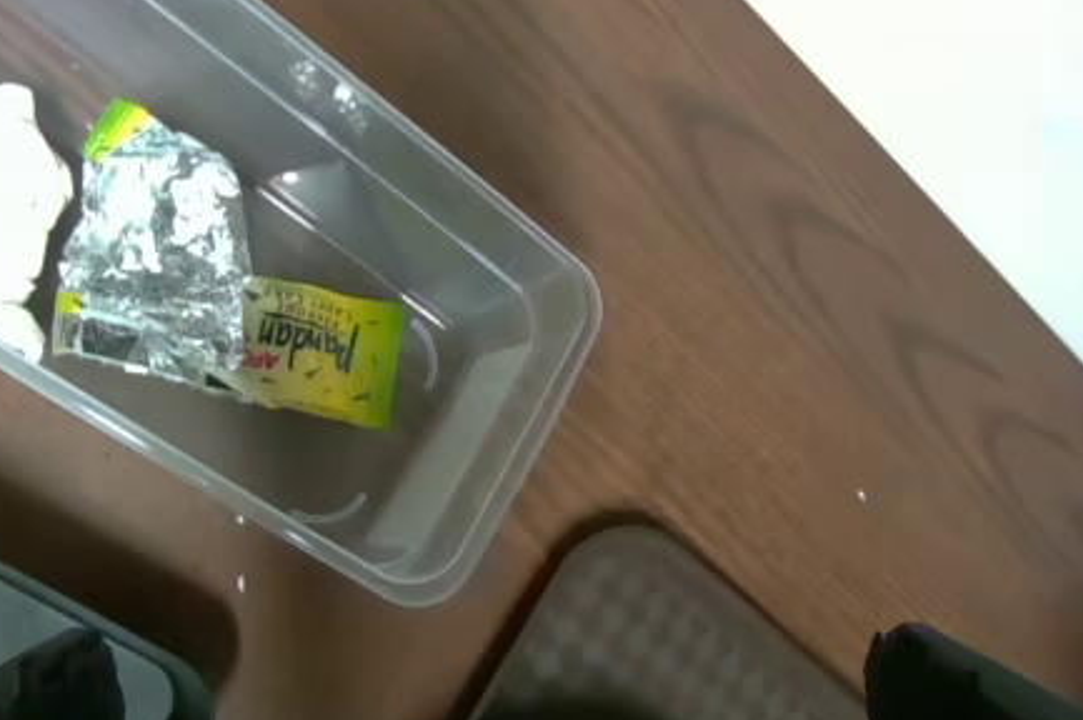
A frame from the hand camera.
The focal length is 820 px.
Before I do anything, I need to know how wide the silver wrapper is. Give it in inches. Answer in JSON.
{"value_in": 2.5}
I want to know how far the silver wrapper is from the camera. Give it in inches. Answer in JSON.
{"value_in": 11.7}
